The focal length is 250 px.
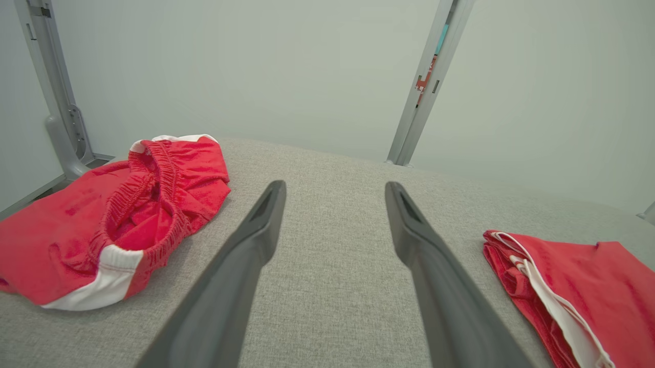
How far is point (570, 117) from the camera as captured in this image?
2.320 feet

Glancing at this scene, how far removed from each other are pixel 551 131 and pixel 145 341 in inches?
39.79

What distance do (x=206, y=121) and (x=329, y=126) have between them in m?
0.366

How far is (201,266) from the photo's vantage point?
215 millimetres

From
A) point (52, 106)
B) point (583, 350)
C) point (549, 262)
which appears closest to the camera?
point (583, 350)

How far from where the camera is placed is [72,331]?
15.8 centimetres

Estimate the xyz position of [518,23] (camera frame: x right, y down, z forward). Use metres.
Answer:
(0.470, -0.379, 0.595)

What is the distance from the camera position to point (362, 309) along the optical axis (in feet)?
0.681

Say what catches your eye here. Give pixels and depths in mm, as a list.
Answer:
- garment [578, 285]: 230 mm

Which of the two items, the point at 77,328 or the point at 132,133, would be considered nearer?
the point at 77,328

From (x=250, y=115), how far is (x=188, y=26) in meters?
0.262

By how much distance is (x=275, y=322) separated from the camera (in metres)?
0.188

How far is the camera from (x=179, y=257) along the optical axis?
0.217 meters

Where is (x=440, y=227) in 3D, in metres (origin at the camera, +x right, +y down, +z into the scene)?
(0.143, 0.064, 0.314)

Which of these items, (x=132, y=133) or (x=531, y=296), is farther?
(x=132, y=133)

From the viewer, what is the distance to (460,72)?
658 millimetres

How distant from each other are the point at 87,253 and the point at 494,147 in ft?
3.006

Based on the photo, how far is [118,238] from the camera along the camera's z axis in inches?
7.31
